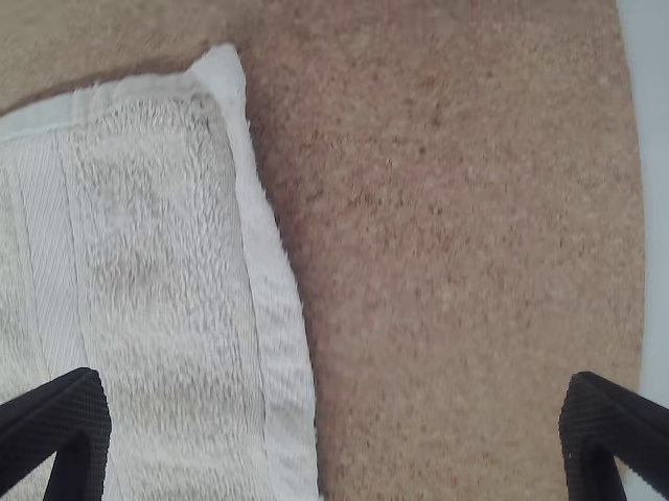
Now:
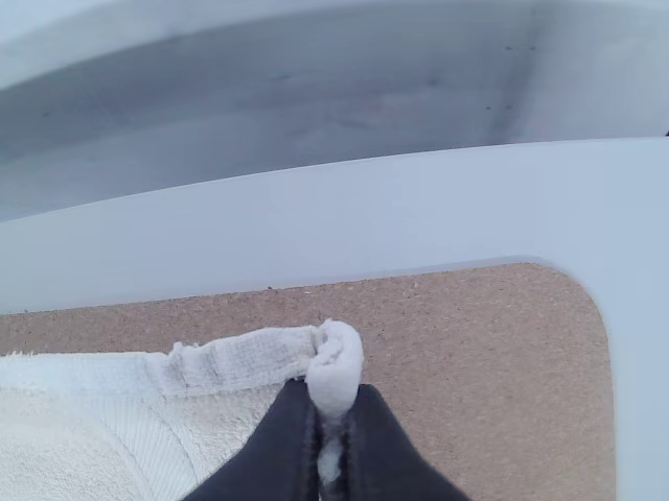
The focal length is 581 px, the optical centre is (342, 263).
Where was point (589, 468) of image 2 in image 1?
[583, 63]
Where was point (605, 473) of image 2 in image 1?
[613, 81]
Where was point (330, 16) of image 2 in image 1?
out of view
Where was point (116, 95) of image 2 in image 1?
out of view
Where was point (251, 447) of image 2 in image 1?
on the gripper
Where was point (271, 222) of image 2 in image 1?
out of view
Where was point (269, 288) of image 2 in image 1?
out of view
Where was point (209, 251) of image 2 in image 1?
out of view
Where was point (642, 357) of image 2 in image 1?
out of view
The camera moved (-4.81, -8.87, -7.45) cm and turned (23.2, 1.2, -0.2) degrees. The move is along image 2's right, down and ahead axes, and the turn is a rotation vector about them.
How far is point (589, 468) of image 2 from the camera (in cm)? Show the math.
In image 1: (583, 63)
Lens distortion: too large to triangulate
Depth by eye ≈ 22.2 cm
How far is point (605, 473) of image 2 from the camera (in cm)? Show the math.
In image 1: (613, 81)
Lens distortion: too large to triangulate
Depth by eye ≈ 22.0 cm
